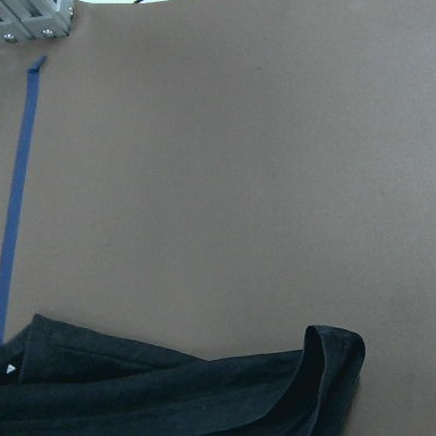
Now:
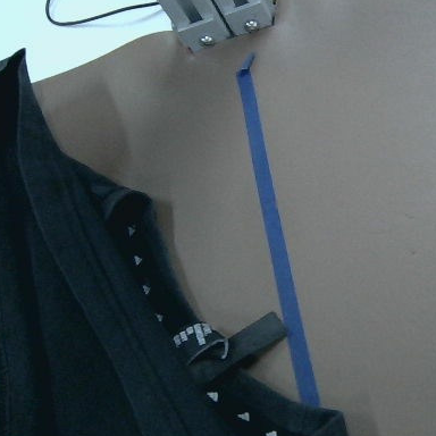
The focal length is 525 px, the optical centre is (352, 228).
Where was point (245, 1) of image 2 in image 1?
[39, 14]
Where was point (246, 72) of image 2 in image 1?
[36, 71]
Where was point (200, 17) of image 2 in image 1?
[0, 19]
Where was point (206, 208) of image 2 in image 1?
out of view
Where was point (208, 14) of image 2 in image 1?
[6, 18]
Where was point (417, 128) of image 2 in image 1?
[147, 149]
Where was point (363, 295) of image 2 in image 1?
[61, 272]
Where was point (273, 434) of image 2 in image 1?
out of view
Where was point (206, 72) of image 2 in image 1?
[6, 63]
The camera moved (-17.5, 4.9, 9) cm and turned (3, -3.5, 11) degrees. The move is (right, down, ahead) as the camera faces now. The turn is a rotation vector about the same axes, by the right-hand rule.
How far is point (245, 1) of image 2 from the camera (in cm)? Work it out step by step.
Match in image 1: (39, 14)
Lens distortion: small
Corrected for the turn = (39, 14) rotated by (-3, 3.5, -11) degrees = (55, 109)
Disparity in x = 55 − 245 = -190 px
Pixels from centre = 55 − 352 = -297 px
Depth = (focal length × move right − pixels from centre × move ahead) ÷ disparity = (525 × (-17.5) − (-297) × 9) ÷ (-190) = (-9187.5 − (-2673)) ÷ (-190) = -6514.5 ÷ (-190) = 34.3 cm
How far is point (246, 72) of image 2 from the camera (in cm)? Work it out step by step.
Match in image 1: (36, 71)
Lens distortion: small
Corrected for the turn = (36, 71) rotated by (-3, 3.5, -11) degrees = (61, 162)
Disparity in x = 61 − 246 = -185 px
Pixels from centre = 61 − 352 = -291 px
Depth = (focal length × move right − pixels from centre × move ahead) ÷ disparity = (525 × (-17.5) − (-291) × 9) ÷ (-185) = (-9187.5 − (-2619)) ÷ (-185) = -6568.5 ÷ (-185) = 35.5 cm
